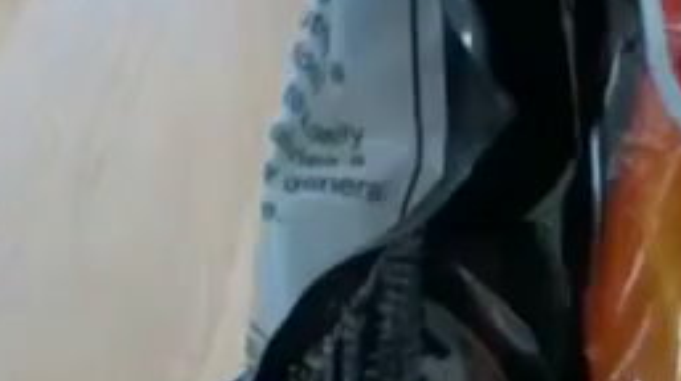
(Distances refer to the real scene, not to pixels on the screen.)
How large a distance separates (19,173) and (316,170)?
217mm

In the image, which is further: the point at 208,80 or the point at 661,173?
the point at 208,80

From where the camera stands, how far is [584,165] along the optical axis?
70mm

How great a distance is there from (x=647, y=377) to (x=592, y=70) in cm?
2.5

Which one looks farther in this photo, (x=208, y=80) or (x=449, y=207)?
(x=208, y=80)

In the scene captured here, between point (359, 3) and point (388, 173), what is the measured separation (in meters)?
0.01

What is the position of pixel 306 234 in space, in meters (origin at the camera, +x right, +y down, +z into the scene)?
(-0.003, 0.004, 0.077)

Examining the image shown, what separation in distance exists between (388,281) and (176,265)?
0.631 feet

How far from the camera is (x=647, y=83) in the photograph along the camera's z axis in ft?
0.22

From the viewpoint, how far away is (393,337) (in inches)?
2.91

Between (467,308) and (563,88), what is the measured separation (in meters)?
0.02

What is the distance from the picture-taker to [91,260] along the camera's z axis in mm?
257

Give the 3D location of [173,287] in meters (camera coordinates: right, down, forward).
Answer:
(-0.047, 0.028, 0.254)

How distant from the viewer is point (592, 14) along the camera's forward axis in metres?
0.07

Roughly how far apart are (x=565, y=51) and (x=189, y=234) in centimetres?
20.5

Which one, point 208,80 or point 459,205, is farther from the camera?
point 208,80

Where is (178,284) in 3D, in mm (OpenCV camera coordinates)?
(-46, 27, 255)

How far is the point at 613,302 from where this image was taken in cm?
6.6

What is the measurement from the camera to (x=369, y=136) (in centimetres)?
7.5

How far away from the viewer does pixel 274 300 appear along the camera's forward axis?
7.8cm

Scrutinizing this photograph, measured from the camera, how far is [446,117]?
7.2 centimetres
